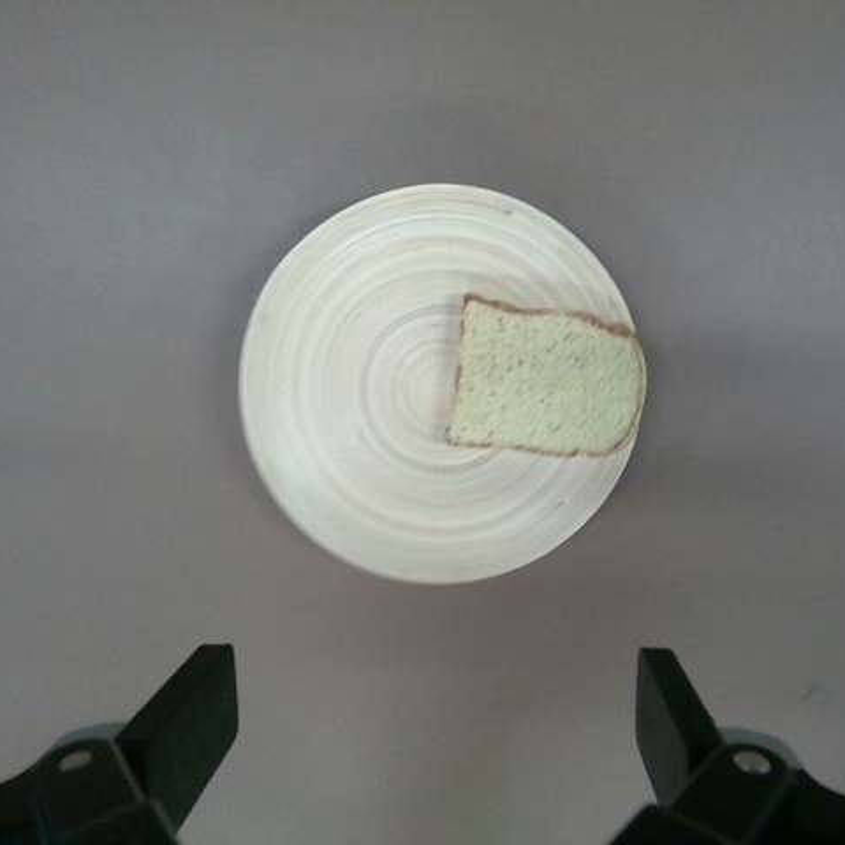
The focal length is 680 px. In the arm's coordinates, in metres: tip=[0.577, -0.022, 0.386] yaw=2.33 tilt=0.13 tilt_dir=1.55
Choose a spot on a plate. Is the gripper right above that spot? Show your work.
Plate: at (351, 344)
Going straight down, the gripper lands at: (421, 423)
Offset right in the picture ≈ -0.052 m
Offset up in the picture ≈ 0.064 m
Picture right, in the arm's axes = (cos(yaw), sin(yaw)) = (cos(2.33), sin(2.33)) = (-0.688, 0.725)
Picture up, in the arm's axes = (-sin(yaw), cos(yaw)) = (-0.725, -0.688)
Move = offset right × picture right + offset up × picture up = -0.052 × (-0.688, 0.725) + 0.064 × (-0.725, -0.688) = (-0.011, -0.082) m
Target = tip + move = (0.577, -0.022) + (-0.011, -0.082) = (0.566, -0.104) m
Distance to move = √((-0.011)² + (-0.082)²) = 0.083 m
Lined up (within 0.02 m)? 0.083 ≥ 0.02, so no
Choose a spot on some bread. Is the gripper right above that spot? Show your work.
Bread: at (550, 382)
Going straight down, the gripper lands at: (421, 423)
Offset right in the picture ≈ 0.096 m
Offset up in the picture ≈ 0.033 m
Picture right, in the arm's axes = (cos(yaw), sin(yaw)) = (cos(2.33), sin(2.33)) = (-0.688, 0.725)
Picture up, in the arm's axes = (-sin(yaw), cos(yaw)) = (-0.725, -0.688)
Move = offset right × picture right + offset up × picture up = 0.096 × (-0.688, 0.725) + 0.033 × (-0.725, -0.688) = (-0.090, 0.047) m
Target = tip + move = (0.577, -0.022) + (-0.090, 0.047) = (0.487, 0.025) m
Distance to move = √((-0.090)² + 0.047²) = 0.102 m
Lined up (within 0.02 m)? 0.102 ≥ 0.02, so no
